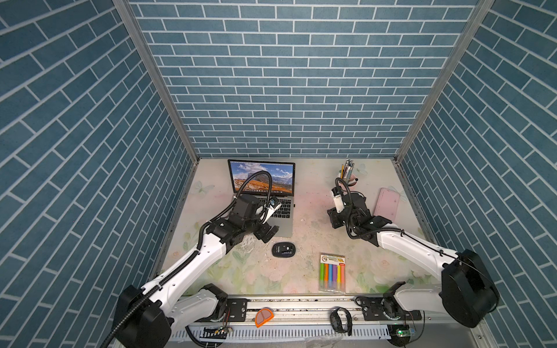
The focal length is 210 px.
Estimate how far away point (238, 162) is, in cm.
95.2
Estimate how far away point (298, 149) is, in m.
1.225
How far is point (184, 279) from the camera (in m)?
0.447
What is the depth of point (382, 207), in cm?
100.8
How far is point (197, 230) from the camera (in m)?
0.954
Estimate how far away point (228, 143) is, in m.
1.198
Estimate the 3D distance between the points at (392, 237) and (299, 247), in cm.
43.4
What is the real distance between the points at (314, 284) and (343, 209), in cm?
32.9
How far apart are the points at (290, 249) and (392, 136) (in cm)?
81.7
